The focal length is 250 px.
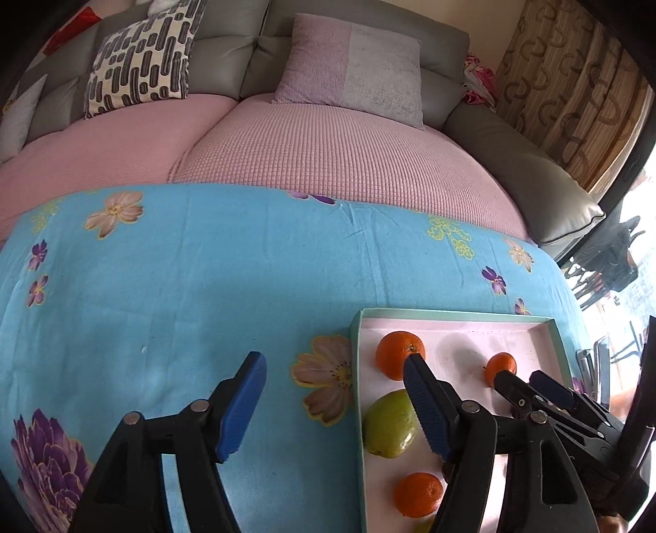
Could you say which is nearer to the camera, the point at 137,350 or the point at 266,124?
the point at 137,350

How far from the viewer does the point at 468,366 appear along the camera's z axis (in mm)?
207

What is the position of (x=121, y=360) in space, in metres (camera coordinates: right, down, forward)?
(-0.165, 0.055, 0.140)

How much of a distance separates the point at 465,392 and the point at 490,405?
3.7cm

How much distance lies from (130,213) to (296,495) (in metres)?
0.314

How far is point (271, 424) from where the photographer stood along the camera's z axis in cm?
15.1

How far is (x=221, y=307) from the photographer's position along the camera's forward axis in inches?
7.40

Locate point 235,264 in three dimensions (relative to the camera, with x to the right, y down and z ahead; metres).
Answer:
(-0.086, -0.022, 0.211)

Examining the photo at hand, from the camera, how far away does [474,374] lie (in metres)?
0.203

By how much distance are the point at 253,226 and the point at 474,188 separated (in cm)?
43.8

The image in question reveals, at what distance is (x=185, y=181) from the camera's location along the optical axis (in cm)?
30.1

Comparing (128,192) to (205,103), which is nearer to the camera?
(128,192)

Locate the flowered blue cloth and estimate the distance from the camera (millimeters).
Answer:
(205, 286), 193 millimeters

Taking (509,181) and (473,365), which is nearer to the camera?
(473,365)

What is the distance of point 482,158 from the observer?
1.869ft

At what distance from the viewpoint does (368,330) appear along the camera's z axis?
0.205 metres

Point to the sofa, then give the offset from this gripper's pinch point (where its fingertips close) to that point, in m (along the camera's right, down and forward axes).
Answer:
[328,143], offset (-0.006, -0.280, 0.242)

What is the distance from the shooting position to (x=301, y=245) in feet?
0.790

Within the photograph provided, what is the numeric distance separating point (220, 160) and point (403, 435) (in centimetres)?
39.6
